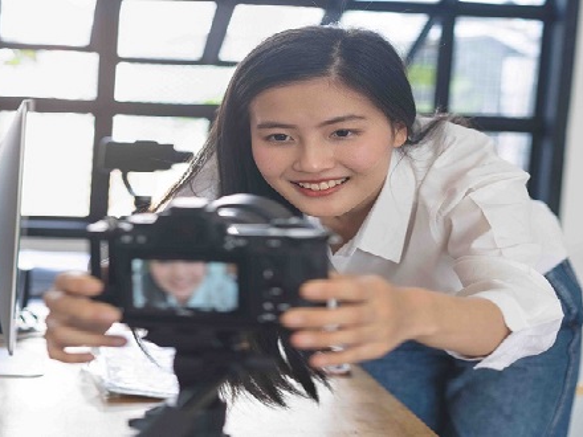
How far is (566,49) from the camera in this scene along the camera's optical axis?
353 cm

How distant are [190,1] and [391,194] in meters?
2.24

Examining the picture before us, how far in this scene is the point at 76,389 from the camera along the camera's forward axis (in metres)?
1.40

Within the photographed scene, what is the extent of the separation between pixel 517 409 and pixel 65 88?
231 centimetres

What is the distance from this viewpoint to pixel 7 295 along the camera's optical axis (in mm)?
1348

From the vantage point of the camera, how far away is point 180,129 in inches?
142

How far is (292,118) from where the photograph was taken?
131 cm

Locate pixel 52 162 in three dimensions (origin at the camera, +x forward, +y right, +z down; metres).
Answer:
(3.61, -0.82, -0.19)

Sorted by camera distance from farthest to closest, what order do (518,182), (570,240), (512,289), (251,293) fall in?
(570,240)
(518,182)
(512,289)
(251,293)

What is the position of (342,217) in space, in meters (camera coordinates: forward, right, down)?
(1.59, 0.08, 0.00)

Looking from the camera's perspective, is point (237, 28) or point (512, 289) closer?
point (512, 289)

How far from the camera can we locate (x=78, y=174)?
3.61 metres

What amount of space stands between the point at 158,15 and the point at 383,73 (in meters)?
2.26

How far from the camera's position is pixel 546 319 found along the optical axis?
4.04ft

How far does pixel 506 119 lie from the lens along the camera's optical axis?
146 inches

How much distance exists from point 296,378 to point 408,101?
429mm

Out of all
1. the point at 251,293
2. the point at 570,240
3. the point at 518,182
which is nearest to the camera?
the point at 251,293

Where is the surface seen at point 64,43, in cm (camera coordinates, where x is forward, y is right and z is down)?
(354, -76, -59)

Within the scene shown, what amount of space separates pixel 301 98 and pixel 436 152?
307 millimetres

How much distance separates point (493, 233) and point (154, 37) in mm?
2459

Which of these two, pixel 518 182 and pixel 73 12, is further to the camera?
pixel 73 12

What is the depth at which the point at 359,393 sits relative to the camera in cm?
142

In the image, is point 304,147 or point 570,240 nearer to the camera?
point 304,147
